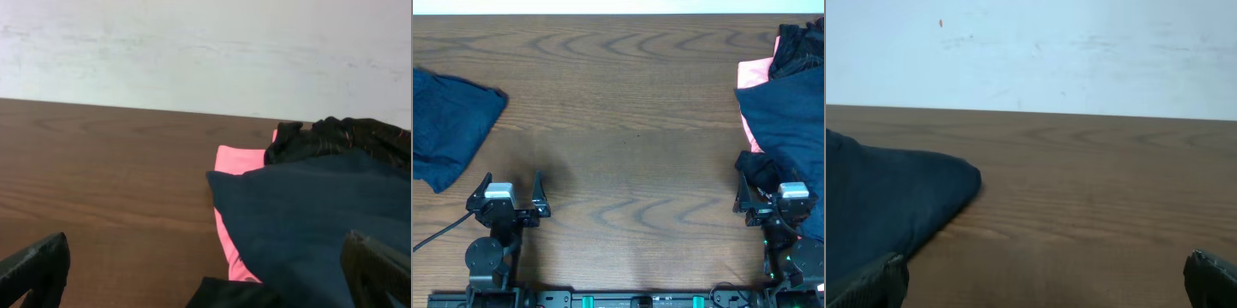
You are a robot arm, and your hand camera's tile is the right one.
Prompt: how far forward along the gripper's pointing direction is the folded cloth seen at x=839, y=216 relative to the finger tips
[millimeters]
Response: For the fingertips to be even with the folded cloth seen at x=839, y=216, the arm must advance 170 millimetres.

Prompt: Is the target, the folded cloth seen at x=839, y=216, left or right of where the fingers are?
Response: Compared with the jaws, the folded cloth seen at x=839, y=216 is off to the left.

